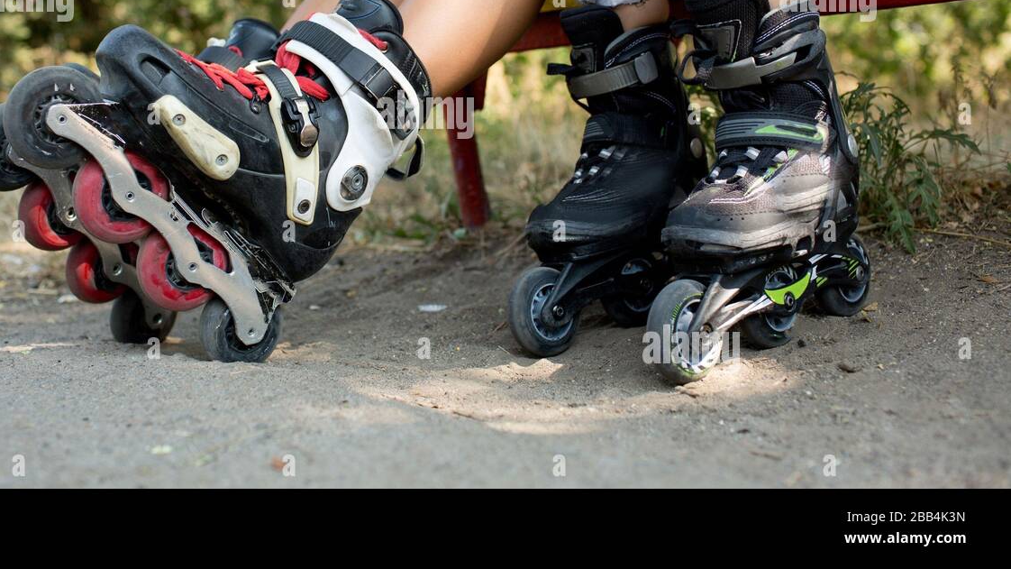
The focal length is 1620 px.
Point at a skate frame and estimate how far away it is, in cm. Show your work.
Pixel: (168, 224)
Edges: (54, 105), (265, 333)
Size in the image = √((265 − 54)² + (333 − 105)²) = 311 px
Actual size ≈ 25.9 cm
Distance = focal length × actual size / size in the image = 1620 × 25.9 / 311 = 134.9 cm
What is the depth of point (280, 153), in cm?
135.8
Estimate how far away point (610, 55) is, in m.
1.508
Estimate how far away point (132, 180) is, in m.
1.331
